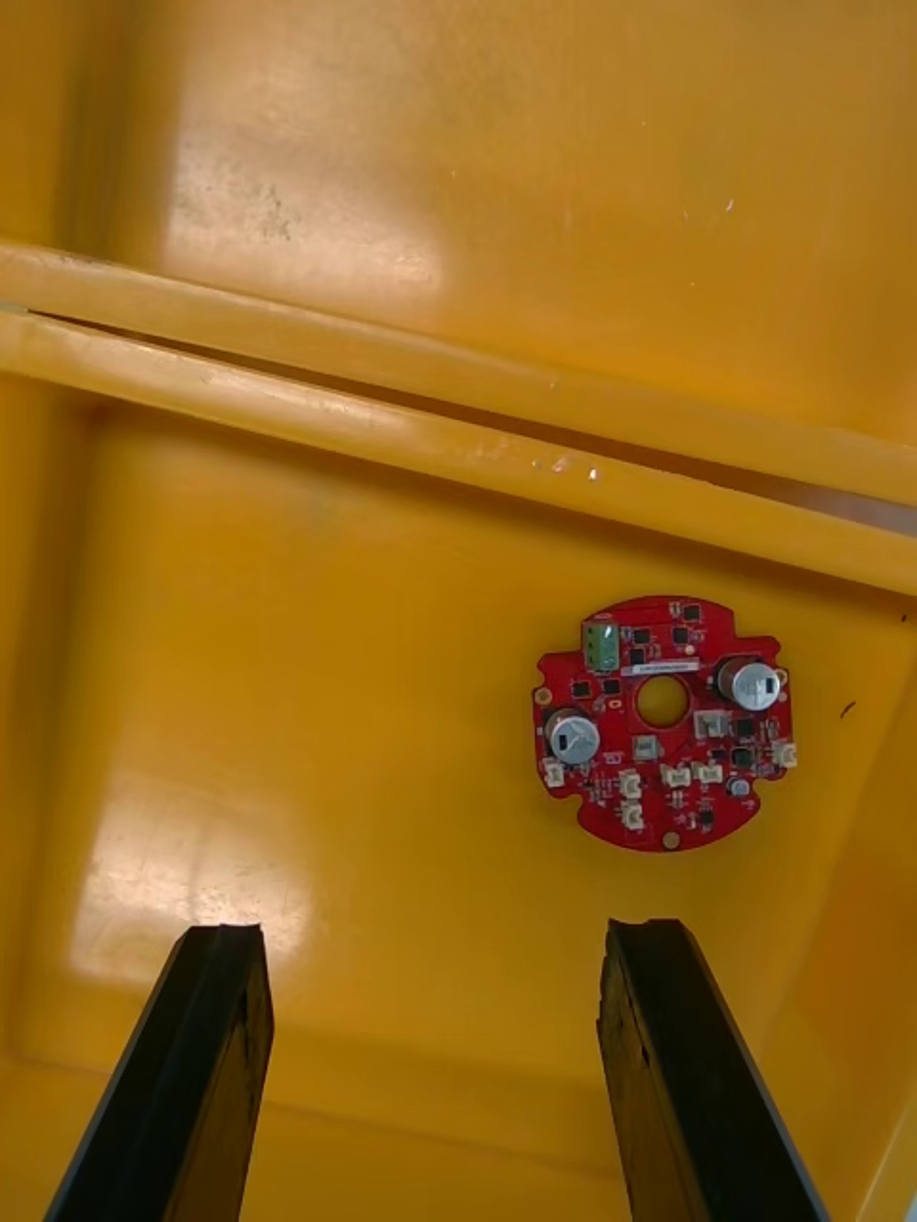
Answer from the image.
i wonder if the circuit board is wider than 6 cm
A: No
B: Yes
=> B
